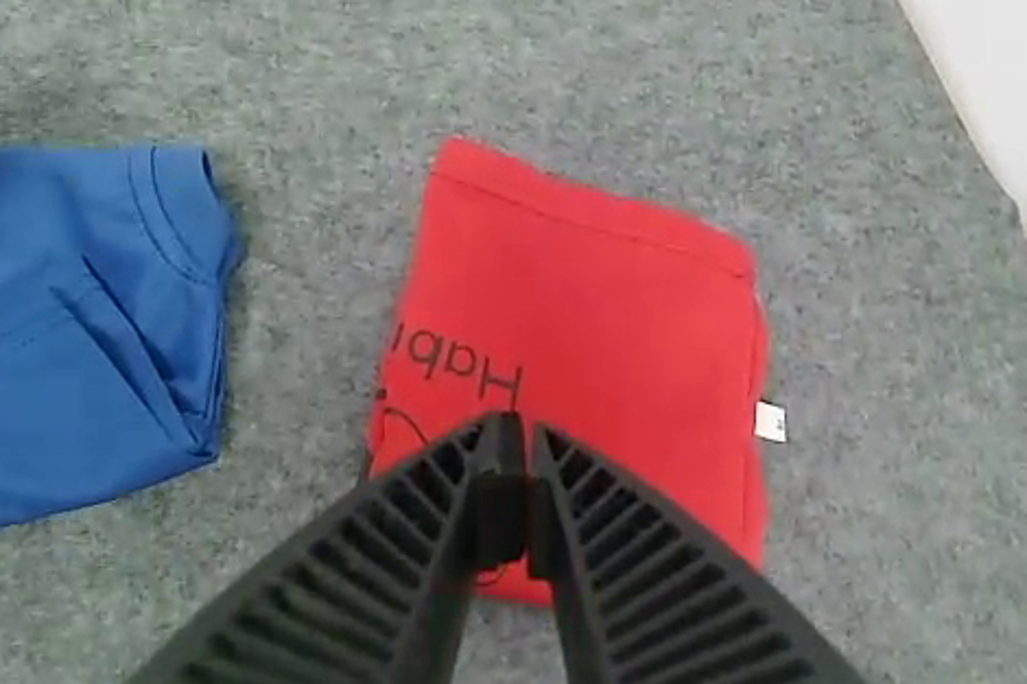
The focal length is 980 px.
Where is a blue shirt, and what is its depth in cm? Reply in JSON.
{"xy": [49, 280], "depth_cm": 32.8}
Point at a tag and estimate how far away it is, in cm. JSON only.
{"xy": [772, 431], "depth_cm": 40.1}
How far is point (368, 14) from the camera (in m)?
0.44
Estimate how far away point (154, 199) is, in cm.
33.8
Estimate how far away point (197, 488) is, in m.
0.33
